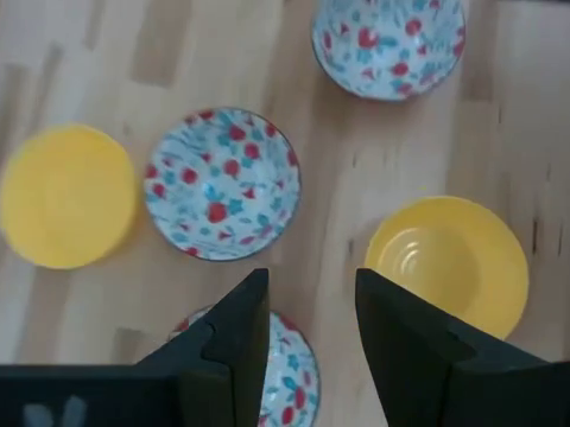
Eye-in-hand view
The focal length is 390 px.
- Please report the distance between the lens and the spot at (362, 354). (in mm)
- Looks like 324 millimetres.
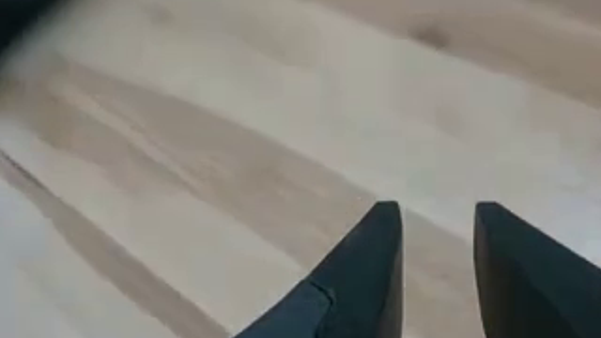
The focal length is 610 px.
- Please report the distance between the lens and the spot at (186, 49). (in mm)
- Looks like 399 millimetres.
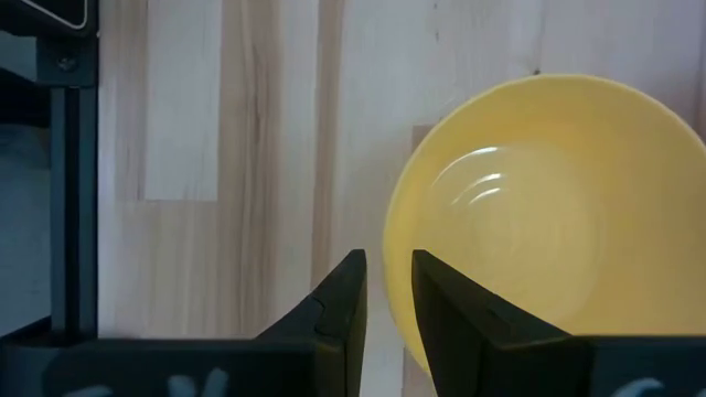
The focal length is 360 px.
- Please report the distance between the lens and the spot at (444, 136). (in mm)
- Looks like 124 millimetres.
